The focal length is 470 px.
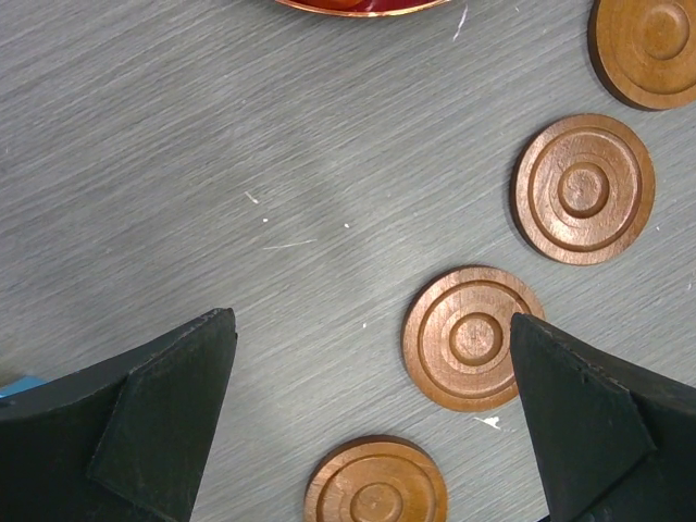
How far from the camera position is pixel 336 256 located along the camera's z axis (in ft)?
1.10

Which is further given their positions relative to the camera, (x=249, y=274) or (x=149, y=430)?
(x=249, y=274)

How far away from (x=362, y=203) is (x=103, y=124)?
0.18 m

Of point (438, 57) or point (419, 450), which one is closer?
point (438, 57)

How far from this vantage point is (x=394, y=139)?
1.071ft

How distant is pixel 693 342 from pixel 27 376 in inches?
19.62

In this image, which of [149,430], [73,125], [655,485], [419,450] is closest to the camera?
[655,485]

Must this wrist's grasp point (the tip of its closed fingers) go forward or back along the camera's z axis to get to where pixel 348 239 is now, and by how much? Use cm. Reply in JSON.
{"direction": "forward", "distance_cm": 18.4}

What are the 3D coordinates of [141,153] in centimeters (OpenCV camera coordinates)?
(-13.4, -7.0, 31.7)

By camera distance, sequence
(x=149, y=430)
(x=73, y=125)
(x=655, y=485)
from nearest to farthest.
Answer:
(x=655, y=485)
(x=149, y=430)
(x=73, y=125)

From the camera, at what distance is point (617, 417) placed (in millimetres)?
80

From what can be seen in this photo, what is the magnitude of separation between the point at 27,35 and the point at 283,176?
17.7 cm

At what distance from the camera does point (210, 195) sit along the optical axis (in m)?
0.32

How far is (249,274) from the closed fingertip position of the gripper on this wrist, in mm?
198

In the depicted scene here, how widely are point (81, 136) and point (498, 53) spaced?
0.28 m

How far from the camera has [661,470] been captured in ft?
0.22

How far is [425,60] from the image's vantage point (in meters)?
0.32

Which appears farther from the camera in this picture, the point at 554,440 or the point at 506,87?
the point at 506,87

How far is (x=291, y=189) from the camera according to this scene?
1.070 feet

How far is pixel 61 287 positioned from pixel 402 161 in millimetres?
246

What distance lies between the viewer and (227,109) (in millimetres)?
317

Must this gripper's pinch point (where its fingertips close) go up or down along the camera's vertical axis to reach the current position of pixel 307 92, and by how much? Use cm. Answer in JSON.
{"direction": "up", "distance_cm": 13.2}

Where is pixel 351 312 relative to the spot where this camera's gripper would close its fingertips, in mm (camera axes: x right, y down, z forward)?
(-4, 18, 191)

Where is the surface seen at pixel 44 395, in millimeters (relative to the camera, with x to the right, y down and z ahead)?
(-52, 23, 84)

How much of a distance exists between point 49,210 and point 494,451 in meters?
0.36

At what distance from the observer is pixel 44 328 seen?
327 mm

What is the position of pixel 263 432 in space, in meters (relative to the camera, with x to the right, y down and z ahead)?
(-0.061, 0.125, 0.346)
